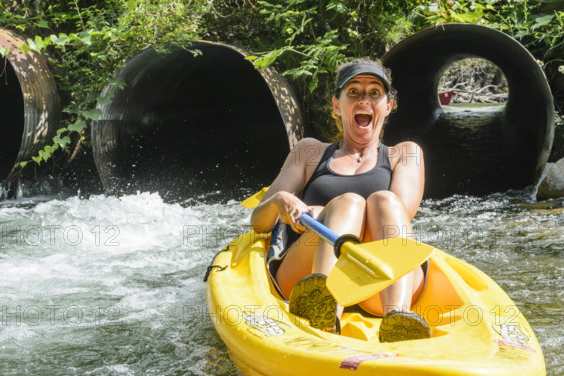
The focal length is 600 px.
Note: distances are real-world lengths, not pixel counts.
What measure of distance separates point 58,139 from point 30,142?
38cm

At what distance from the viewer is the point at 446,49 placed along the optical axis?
6510mm

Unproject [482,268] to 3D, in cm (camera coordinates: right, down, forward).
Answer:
(119, 48, 358)

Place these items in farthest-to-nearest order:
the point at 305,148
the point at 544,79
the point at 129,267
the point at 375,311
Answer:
the point at 544,79
the point at 129,267
the point at 305,148
the point at 375,311

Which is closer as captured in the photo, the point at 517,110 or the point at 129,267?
the point at 129,267

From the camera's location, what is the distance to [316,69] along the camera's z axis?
5964 mm

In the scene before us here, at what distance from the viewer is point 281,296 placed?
250 cm

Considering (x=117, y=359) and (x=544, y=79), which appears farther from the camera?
(x=544, y=79)

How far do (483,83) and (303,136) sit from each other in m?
14.4

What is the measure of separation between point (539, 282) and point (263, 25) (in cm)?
426

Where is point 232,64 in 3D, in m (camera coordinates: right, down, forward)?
(-0.54, -1.35, 6.55)

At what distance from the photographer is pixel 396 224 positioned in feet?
7.45

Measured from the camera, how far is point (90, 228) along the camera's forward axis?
4.93m

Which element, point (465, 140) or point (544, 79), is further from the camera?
point (465, 140)

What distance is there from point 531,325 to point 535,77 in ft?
11.0

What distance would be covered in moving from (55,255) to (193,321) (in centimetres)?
173

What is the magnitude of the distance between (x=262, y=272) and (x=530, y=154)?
4804mm

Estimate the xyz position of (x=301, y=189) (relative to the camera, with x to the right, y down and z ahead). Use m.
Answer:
(0.09, 0.01, 2.84)

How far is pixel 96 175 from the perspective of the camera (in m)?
6.83

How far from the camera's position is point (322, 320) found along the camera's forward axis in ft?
6.83

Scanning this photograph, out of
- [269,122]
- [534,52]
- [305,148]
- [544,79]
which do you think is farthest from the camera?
[269,122]

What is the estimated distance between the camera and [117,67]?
19.7 feet

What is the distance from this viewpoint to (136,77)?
18.8 ft
